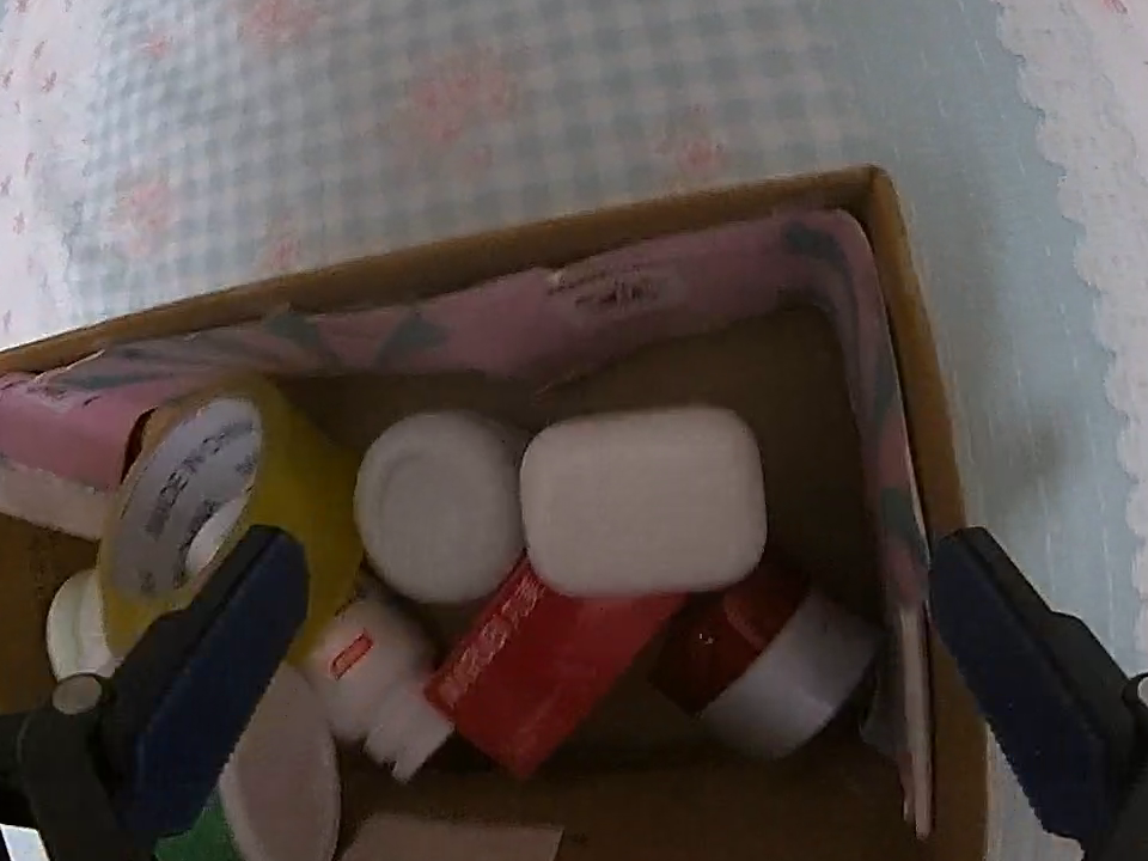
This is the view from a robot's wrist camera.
[request] Seen from the camera, does reaching the white round lid from its left put the hand between the green-labelled white jar and the white round lid?
[reply] yes
[request] Suppose the robot wants the yellow tape roll dead centre in its view. Should it rotate the camera left or right?
[reply] left
[request] Which way, left or right, should you tell someone standing in front of the camera and facing it to turn so the yellow tape roll is straight ahead?
[reply] right
[request] The green-labelled white jar would fall on which page of a book spread, right or left, if the image is printed as-is?
[reply] left
[request] To tow the cardboard box at column 911, row 348 closer to the centre of the photo, which side of it should the rope be tied to, right or left?
[reply] left
